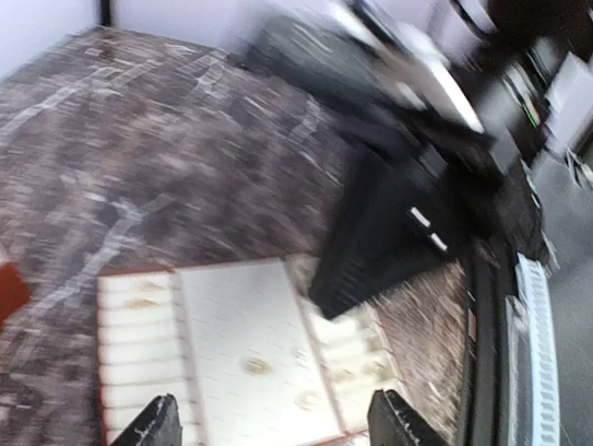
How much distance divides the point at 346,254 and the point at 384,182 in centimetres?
3.6

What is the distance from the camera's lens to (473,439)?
0.25m

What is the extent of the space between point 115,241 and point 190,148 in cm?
15.1

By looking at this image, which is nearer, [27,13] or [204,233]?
[204,233]

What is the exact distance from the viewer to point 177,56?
1.819 feet

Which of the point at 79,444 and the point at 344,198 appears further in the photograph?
the point at 79,444

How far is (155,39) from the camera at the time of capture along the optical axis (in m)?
0.59

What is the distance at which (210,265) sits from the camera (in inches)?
12.37

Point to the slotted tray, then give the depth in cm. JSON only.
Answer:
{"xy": [233, 321], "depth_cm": 26.3}

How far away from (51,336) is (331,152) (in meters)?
0.36

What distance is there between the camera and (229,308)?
269 millimetres

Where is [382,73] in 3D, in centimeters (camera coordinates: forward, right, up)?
(13.1, 3.3, 5.6)

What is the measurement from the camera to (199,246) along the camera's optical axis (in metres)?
0.33

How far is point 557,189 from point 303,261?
1.677 feet

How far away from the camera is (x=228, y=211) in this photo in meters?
0.36

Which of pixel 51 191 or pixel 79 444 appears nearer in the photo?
pixel 79 444

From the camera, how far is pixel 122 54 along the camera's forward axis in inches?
21.06

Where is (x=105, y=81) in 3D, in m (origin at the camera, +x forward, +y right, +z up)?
(0.472, -0.277, 0.207)
